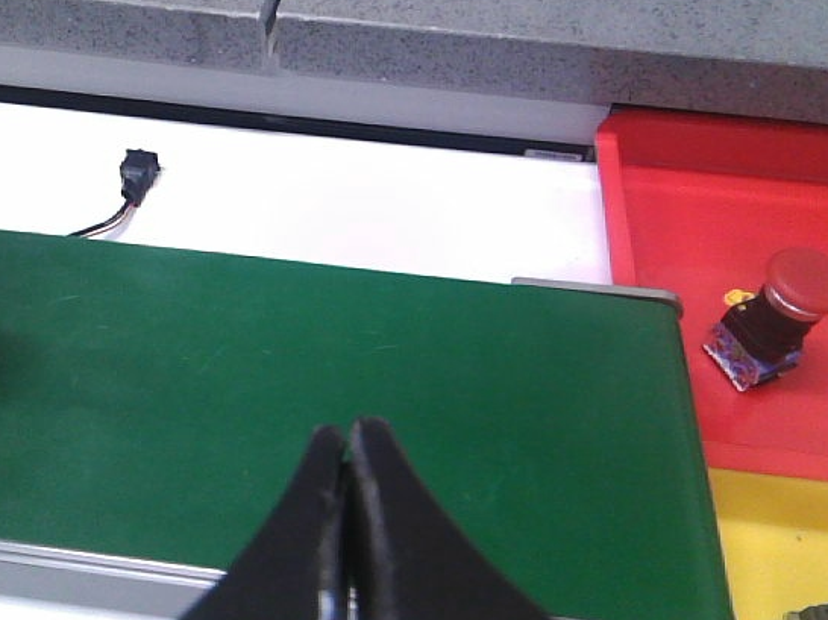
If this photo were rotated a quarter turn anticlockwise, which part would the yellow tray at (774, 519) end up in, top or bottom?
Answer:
top
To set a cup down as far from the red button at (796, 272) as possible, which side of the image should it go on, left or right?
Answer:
left
